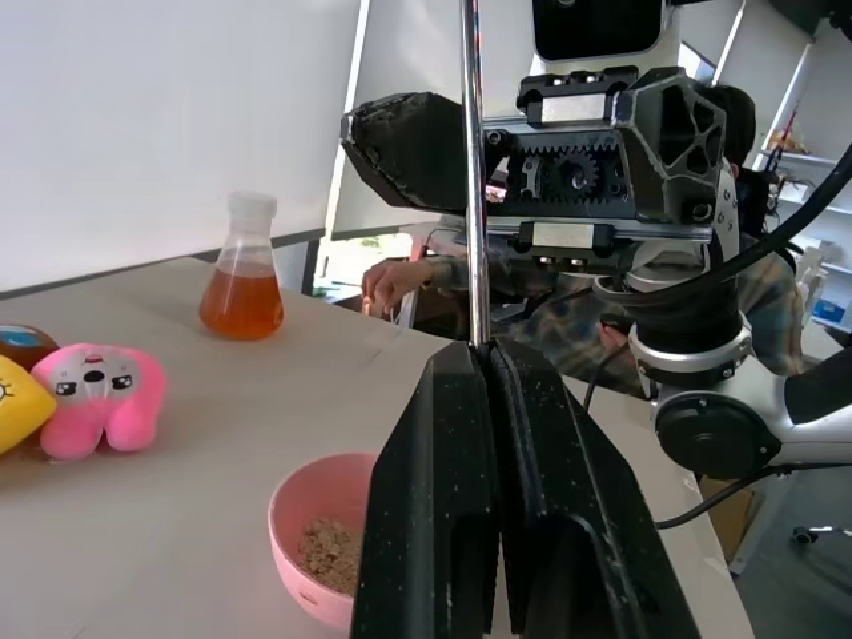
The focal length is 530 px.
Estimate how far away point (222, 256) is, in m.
0.599
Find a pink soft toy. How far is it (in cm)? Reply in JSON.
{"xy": [105, 394], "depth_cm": 39.3}
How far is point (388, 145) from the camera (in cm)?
11.8
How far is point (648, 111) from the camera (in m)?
0.126
